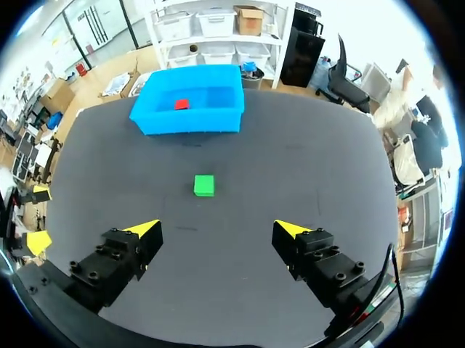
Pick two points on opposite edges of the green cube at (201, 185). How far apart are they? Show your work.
Real span: about 3.4 cm
Edges: (193, 185), (214, 185)
Span in pixels = 214 - 193 = 21 px
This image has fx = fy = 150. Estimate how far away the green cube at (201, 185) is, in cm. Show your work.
Distance = focal length * real span / span in pixels = 150 * 3.4 / 21 = 24.3 cm
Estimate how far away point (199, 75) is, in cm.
33.3
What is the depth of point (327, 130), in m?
0.313
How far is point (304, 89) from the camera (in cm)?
139.6
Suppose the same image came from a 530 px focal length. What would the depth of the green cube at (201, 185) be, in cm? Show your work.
Distance = focal length * real span / span in pixels = 530 * 3.4 / 21 = 85.8 cm
